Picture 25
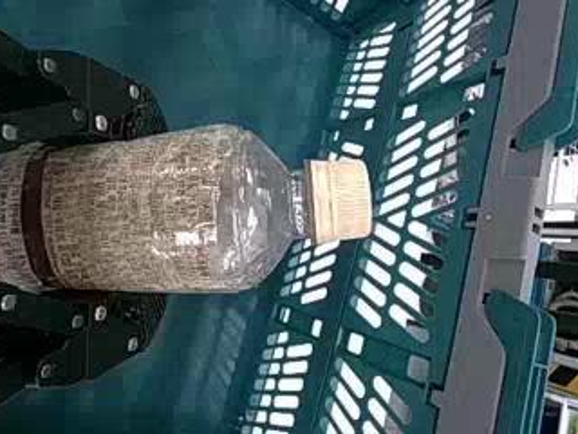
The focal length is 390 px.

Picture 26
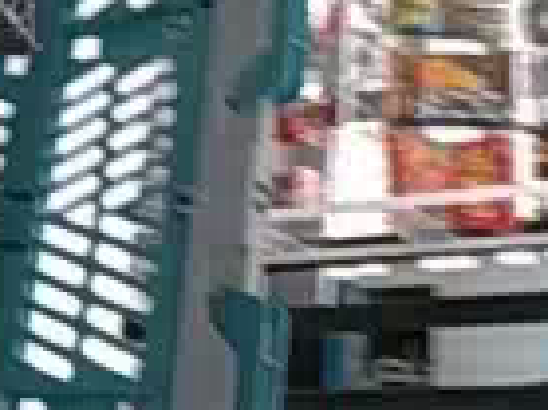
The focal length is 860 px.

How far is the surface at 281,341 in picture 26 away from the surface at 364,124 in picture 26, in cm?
~116.8 cm
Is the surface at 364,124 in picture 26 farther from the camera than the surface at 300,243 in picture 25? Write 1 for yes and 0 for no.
1
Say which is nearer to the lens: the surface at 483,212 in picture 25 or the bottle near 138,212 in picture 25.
the bottle near 138,212 in picture 25
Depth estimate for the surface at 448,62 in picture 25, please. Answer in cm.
~26.5 cm
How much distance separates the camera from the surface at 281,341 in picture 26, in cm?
~32.4 cm
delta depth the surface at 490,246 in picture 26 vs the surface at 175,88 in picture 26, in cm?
~101.1 cm
